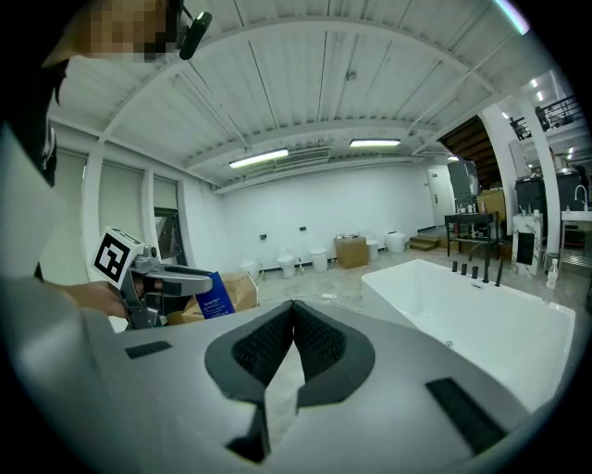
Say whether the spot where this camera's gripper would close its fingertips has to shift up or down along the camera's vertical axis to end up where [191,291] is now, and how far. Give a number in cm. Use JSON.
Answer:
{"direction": "down", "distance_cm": 3.4}

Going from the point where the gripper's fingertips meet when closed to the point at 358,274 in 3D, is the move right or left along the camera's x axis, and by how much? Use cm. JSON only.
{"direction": "right", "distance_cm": 127.1}

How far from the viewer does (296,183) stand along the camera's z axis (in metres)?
3.79

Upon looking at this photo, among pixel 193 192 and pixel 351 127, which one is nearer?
pixel 351 127

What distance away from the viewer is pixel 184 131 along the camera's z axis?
154.2 cm

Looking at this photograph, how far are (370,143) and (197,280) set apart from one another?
10.857ft

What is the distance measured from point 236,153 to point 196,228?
1.84m

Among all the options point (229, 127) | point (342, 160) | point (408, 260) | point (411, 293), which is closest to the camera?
point (411, 293)

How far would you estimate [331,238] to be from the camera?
12.505 feet

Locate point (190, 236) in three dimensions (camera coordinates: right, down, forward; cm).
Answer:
(-217.4, 4.3, 249.2)

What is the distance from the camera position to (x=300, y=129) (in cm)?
207.3

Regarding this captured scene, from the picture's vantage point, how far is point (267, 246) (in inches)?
154.82

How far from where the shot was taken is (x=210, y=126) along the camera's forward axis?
5.449 feet

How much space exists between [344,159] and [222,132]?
116.77 inches

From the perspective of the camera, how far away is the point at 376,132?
8.073 feet

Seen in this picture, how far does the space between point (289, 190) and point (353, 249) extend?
2.32 meters

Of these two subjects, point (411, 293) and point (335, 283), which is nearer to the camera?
point (411, 293)

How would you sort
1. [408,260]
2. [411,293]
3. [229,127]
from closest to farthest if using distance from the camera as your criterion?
1. [411,293]
2. [229,127]
3. [408,260]

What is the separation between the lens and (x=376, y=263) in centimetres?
292.6

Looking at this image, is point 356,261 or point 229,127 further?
point 356,261

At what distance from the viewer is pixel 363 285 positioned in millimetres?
1194

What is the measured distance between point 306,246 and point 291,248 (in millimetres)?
445

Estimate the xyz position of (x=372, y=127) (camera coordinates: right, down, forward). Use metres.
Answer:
(1.408, -1.958, 1.986)

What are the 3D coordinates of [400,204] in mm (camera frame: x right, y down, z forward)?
(3159, -914, 3582)

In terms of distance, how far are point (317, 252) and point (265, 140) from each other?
2.54 metres

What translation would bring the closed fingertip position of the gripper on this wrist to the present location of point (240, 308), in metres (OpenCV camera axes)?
(-0.610, 0.780, 1.291)

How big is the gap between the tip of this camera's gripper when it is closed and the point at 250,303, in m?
1.82
